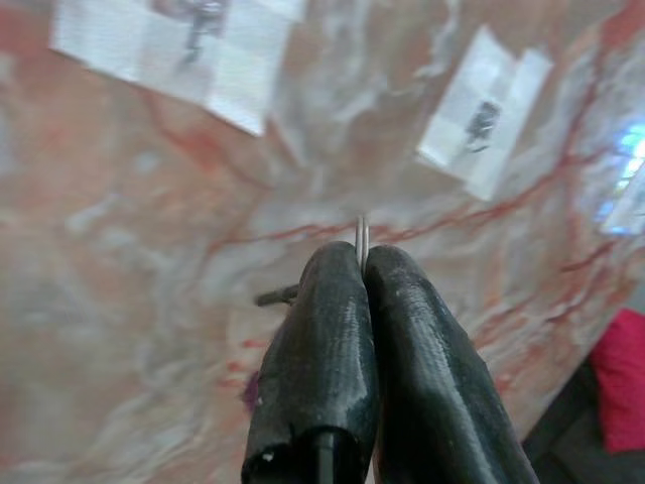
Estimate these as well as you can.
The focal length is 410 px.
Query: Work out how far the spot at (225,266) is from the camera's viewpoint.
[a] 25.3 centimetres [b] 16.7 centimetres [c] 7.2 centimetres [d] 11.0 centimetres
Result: [a]
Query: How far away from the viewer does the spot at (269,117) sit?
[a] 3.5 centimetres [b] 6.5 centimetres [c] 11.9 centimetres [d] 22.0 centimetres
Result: [d]
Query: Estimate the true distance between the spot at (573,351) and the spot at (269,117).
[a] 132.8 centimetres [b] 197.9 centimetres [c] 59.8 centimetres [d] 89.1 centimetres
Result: [c]
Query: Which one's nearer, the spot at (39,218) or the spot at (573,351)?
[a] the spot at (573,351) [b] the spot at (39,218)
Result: [b]
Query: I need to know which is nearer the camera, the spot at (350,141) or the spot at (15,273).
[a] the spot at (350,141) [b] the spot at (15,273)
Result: [b]
